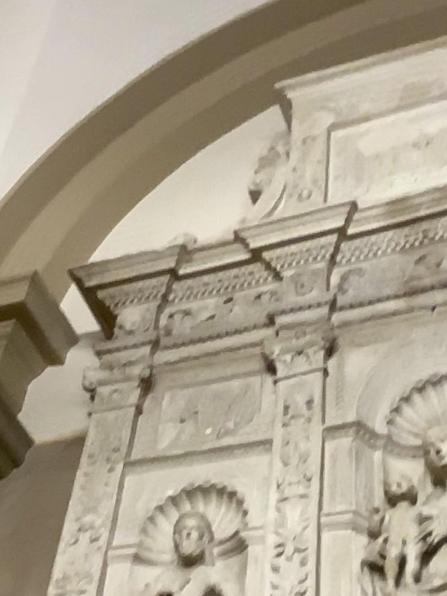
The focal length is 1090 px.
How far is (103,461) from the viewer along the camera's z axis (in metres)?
3.04

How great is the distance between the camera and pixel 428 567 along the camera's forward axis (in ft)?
7.80

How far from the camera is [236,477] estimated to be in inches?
112

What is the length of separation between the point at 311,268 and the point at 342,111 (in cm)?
81

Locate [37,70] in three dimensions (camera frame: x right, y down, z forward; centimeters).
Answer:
(-71, -86, 435)

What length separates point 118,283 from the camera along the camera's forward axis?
12.0ft

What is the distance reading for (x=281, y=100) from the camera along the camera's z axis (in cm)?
419

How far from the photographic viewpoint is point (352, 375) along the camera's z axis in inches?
118

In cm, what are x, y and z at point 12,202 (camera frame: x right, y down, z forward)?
(-78, -35, 417)

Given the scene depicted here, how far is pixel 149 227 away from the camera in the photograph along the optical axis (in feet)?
13.8

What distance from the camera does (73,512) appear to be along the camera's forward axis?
2891 mm

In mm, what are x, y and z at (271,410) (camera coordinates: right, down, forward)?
(131, 311, 2998)

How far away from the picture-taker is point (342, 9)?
4596mm
